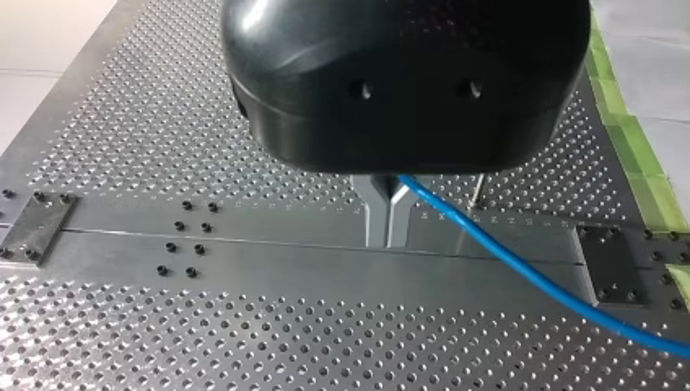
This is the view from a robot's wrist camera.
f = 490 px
Question: Estimate the true distance between pixel column 462, row 323 and pixel column 607, row 129. (Unit: millimeters) A rough figure will do. Reply in plain English.
Answer: The distance from pixel column 462, row 323 to pixel column 607, row 129 is 381 mm.

Question: Out of pixel column 607, row 129 and pixel column 171, row 209, which one is the farther away? Reply in plain English.
Answer: Comparing pixel column 171, row 209 and pixel column 607, row 129, the more distant object is pixel column 607, row 129.

Question: How far off is pixel column 306, row 307 from whoever took this picture (millimeters)? A rough figure will do. Reply in plain English.
Answer: The camera sees pixel column 306, row 307 at a depth of 494 mm.

Question: Is pixel column 142, row 212 or is pixel column 462, row 323 the farther one from the camera? Reply in plain English.
Answer: Depth comparison of pixel column 142, row 212 and pixel column 462, row 323: the farther is pixel column 142, row 212.

